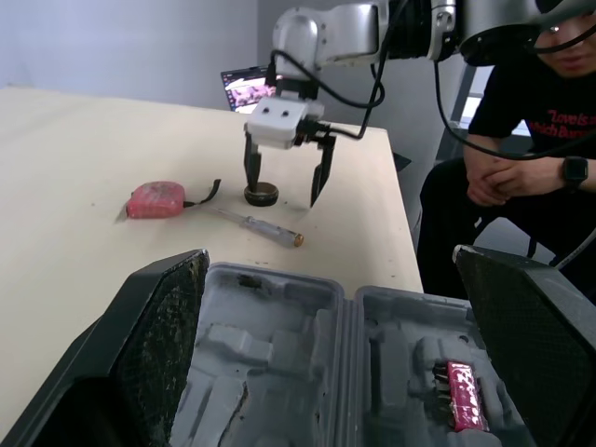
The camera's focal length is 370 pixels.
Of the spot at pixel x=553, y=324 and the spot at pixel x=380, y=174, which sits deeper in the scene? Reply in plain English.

Of the spot at pixel x=553, y=324 and the spot at pixel x=380, y=174, the one farther from the camera is the spot at pixel x=380, y=174.

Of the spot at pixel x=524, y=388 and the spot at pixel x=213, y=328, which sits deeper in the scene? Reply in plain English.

Of the spot at pixel x=524, y=388 and the spot at pixel x=213, y=328, the one farther from the camera is the spot at pixel x=213, y=328.

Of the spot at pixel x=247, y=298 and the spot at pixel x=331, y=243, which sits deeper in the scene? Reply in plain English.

Of the spot at pixel x=247, y=298 and the spot at pixel x=331, y=243, the one farther from the camera is the spot at pixel x=331, y=243.

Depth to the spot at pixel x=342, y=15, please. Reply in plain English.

The range from the camera to the spot at pixel x=342, y=15 is 34.4 cm.

